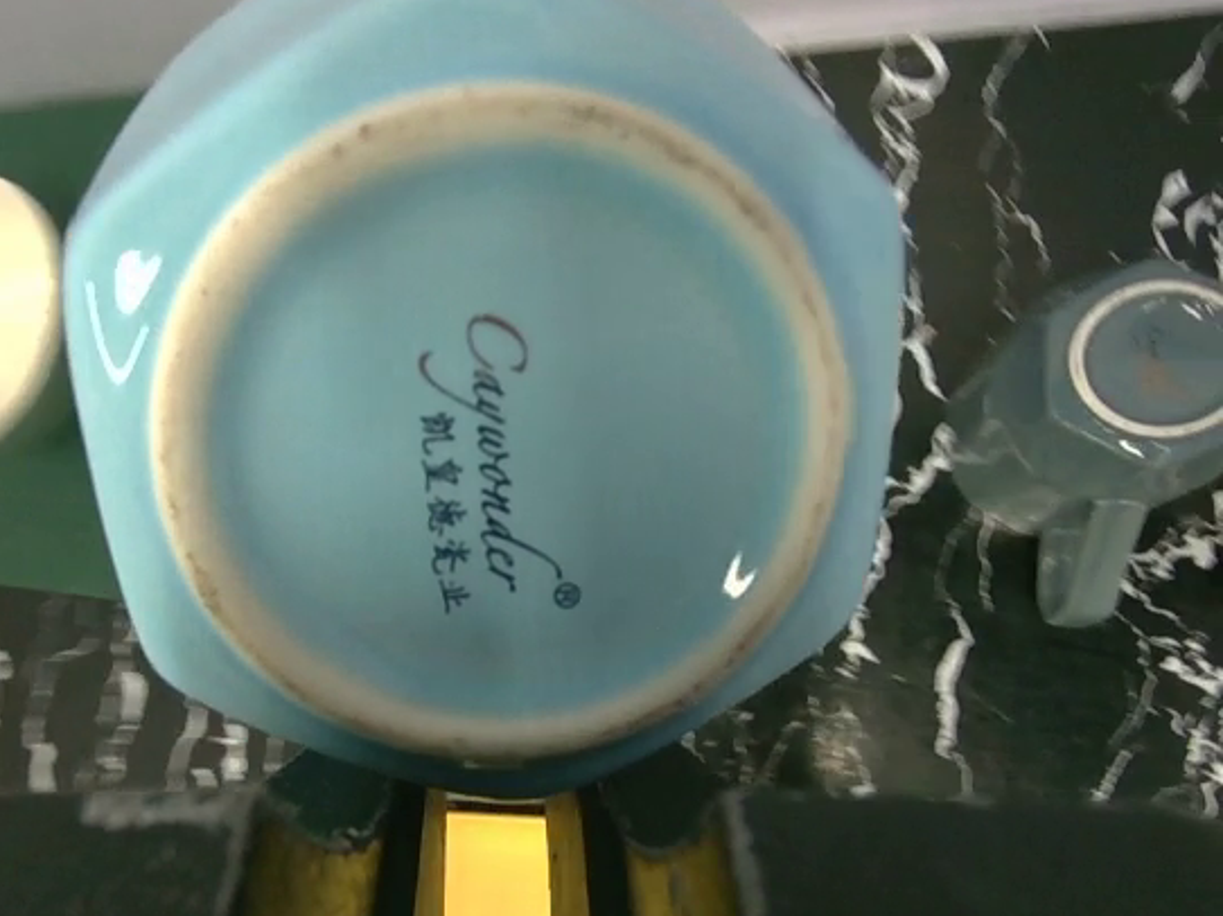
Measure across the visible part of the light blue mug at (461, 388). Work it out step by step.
Physical size ≈ 6.4 cm
Edge pixels: (75, 388), (894, 388)
Size in pixels = 894 − 75 = 819 px
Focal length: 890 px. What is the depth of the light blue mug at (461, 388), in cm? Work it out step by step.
Depth = focal length × physical size ÷ size in pixels = 890 × 6.4 ÷ 819 = 7.0 cm
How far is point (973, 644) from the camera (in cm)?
36.2
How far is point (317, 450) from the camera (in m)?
0.068
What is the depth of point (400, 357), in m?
0.066
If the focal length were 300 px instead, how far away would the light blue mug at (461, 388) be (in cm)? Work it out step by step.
Depth = focal length × physical size ÷ size in pixels = 300 × 6.4 ÷ 819 = 2.3 cm
